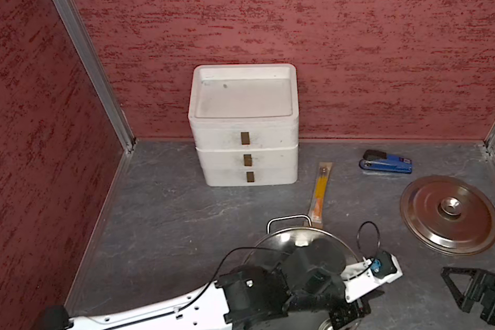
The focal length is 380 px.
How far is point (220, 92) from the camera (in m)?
1.012
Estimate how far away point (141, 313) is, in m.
0.449
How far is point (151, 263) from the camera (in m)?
0.961
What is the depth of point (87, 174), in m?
1.029
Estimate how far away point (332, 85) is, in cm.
110.4
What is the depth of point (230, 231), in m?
1.023
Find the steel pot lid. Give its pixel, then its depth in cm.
(450, 215), 103.8 cm
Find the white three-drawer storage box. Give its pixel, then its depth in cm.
(244, 119), 93.1 cm
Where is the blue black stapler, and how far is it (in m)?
(375, 160), 1.186 m
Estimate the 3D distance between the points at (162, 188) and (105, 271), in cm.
27.3
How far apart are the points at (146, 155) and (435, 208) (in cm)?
88.5
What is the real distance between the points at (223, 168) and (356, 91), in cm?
44.8
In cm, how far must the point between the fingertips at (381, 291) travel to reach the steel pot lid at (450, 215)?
48.2
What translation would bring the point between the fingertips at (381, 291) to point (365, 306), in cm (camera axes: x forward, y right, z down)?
-8.4, -4.4, -0.3
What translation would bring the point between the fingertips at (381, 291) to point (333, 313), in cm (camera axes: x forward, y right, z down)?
-5.2, -8.8, 1.9
